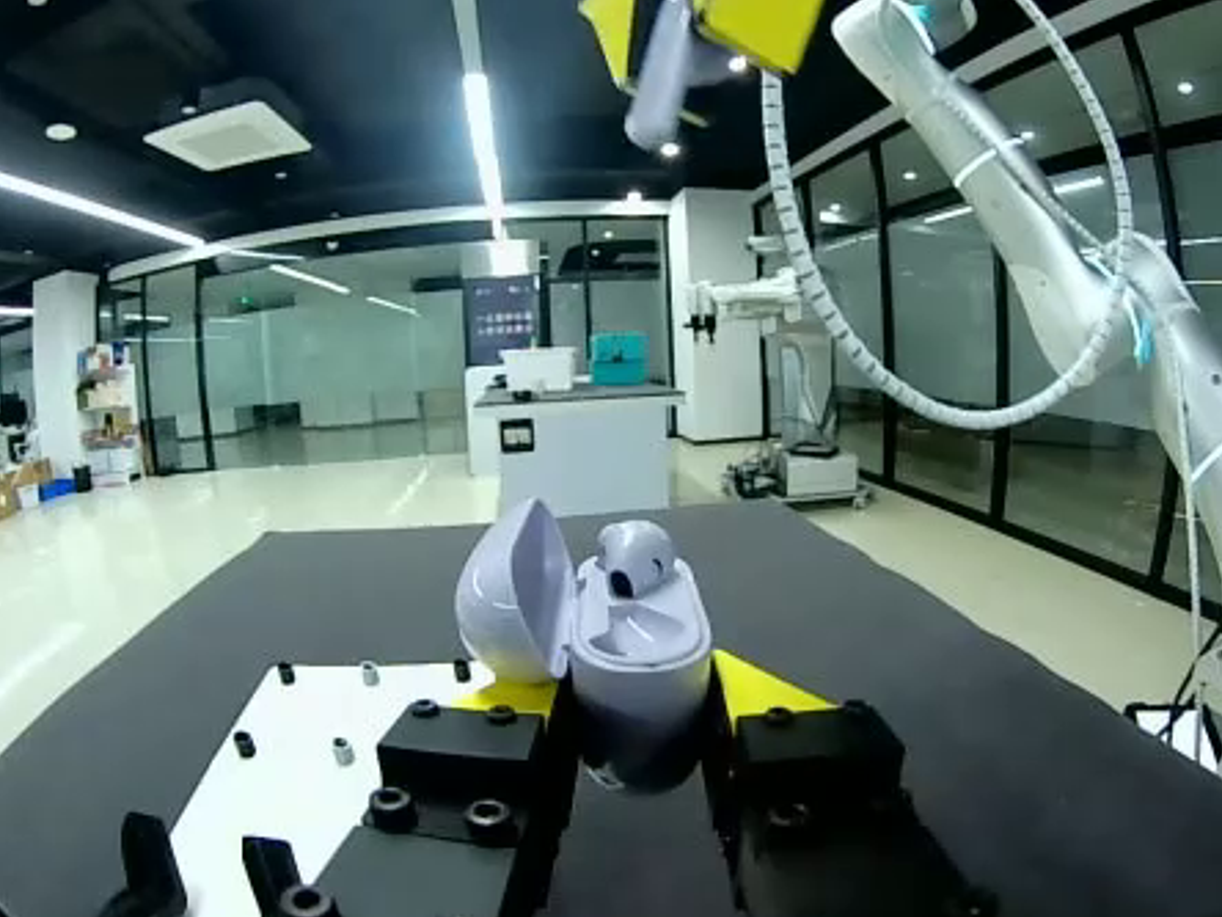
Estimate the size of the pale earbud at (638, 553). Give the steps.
Actual size: about 1.6 cm
Edges: (638, 521), (638, 596)
Apparent size = 596 - 521 = 75 px
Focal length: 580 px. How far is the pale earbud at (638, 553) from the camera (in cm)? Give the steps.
Distance from the camera = focal length * actual size / apparent size = 580 * 1.6 / 75 = 12.4 cm
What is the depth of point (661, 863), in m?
0.186
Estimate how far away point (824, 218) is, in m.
4.156
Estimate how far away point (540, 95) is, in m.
3.373
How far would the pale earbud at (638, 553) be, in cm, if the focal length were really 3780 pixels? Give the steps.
Distance from the camera = focal length * actual size / apparent size = 3780 * 1.6 / 75 = 80.6 cm
